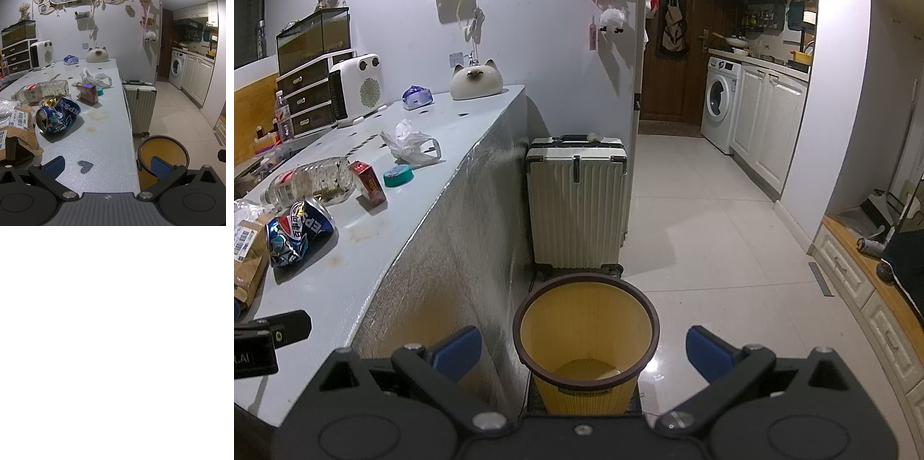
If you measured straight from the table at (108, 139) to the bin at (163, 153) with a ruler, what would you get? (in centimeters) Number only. 50.6
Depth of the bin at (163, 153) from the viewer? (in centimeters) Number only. 64.4
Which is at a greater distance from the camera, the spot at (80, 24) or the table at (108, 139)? spot at (80, 24)
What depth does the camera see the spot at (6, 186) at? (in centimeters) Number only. 4.7
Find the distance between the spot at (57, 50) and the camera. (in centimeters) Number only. 105.7
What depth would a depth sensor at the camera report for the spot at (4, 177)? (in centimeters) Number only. 5.8
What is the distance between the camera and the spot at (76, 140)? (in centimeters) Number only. 25.0
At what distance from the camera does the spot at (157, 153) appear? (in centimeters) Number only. 65.4
